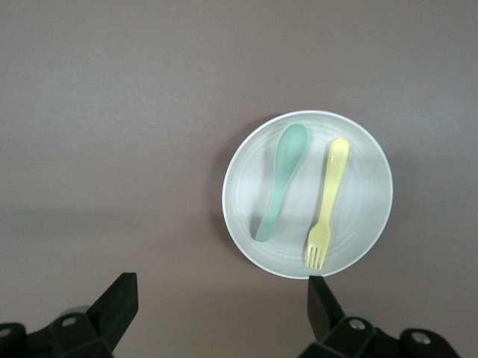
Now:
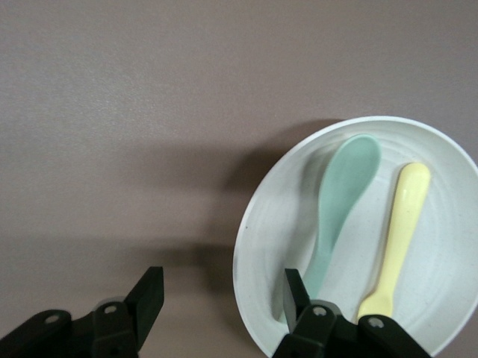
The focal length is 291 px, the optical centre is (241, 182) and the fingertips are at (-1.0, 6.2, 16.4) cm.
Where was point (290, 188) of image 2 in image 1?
[257, 157]
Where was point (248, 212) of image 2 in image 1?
[228, 170]
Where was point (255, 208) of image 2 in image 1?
[234, 168]
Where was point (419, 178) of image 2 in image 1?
[341, 148]
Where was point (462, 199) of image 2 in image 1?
[373, 160]
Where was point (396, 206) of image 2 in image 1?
[327, 166]
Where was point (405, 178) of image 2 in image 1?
[332, 148]
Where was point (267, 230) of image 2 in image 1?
[244, 182]
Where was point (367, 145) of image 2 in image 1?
[300, 129]
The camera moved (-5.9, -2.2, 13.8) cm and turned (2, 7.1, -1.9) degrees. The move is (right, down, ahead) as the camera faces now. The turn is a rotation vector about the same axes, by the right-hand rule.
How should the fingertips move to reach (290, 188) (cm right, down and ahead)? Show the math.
In image 1: (257, 157)
Lens distortion: small
Without the rotation = (257, 157) rotated by (-2, -7.1, 1.9) degrees = (222, 167)
Shift in x = 222 - 290 = -68 px
Pixels from centre = 222 - 241 = -19 px
Depth = (focal length · move right - pixels from centre · move ahead) / shift = (291 · (-5.9) - (-19) · 13.8) / (-68) = (-1716.9 - (-262.2)) / (-68) = -1454.7 / (-68) = 21.4 cm
Right of the camera = (x - centre x) · depth / focal length = (290 - 241) · 21.4 / 291 = 3.6 cm
Down from the camera = (y - centre y) · depth / focal length = (188 - 182) · 21.4 / 291 = 0.4 cm
From the fingertips = (right, down, depth) - fingertips = (3.6, 0.4, 21.4) - (-1.0, 6.2, 16.4) = (4.6, -5.8, 5.0) cm
Would the fingertips close on that exact spot? no
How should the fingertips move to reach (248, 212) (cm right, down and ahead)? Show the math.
In image 1: (228, 170)
Lens distortion: small
Without the rotation = (228, 170) rotated by (-2, -7.1, 1.9) degrees = (192, 179)
Shift in x = 192 - 248 = -56 px
Pixels from centre = 192 - 241 = -49 px
Depth = (focal length · move right - pixels from centre · move ahead) / shift = (291 · (-5.9) - (-49) · 13.8) / (-56) = (-1716.9 - (-676.2)) / (-56) = -1040.7 / (-56) = 18.6 cm
Right of the camera = (x - centre x) · depth / focal length = (248 - 241) · 18.6 / 291 = 0.4 cm
Down from the camera = (y - centre y) · depth / focal length = (212 - 182) · 18.6 / 291 = 1.9 cm
From the fingertips = (right, down, depth) - fingertips = (0.4, 1.9, 18.6) - (-1.0, 6.2, 16.4) = (1.4, -4.3, 2.2) cm
Would the fingertips close on that exact spot? no
